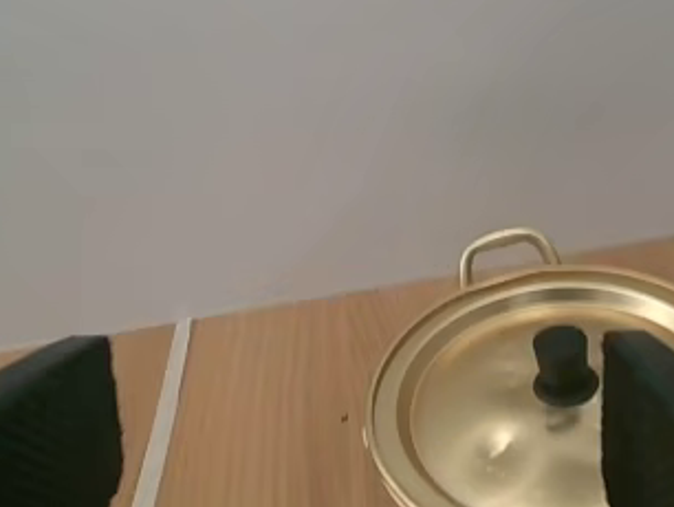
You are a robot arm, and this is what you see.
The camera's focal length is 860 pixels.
Input: Which one's nearer, the spot at (x=450, y=104) or the black knob at (x=562, y=364)?
Output: black knob at (x=562, y=364)
Input: The black knob at (x=562, y=364) to the spot at (x=150, y=236), how far, in millimeters? Just the number.
Output: 302
Input: How far is it from the spot at (x=516, y=331) over to the spot at (x=109, y=225), in millimeters? Just the number.
Output: 275
Input: Which of the spot at (x=516, y=331) and the spot at (x=186, y=166) is the camera farther from?
Output: spot at (x=186, y=166)
Input: Report the depth value at the spot at (x=150, y=236). Answer in millimeters. Just the number.
Output: 558
Input: How long would a straight line from the spot at (x=190, y=71) to the spot at (x=186, y=166) be, in millimeters? Just the number.
Output: 61
Input: i need the depth for the spot at (x=190, y=71)
Answer in millimeters. Just the number.
Output: 496
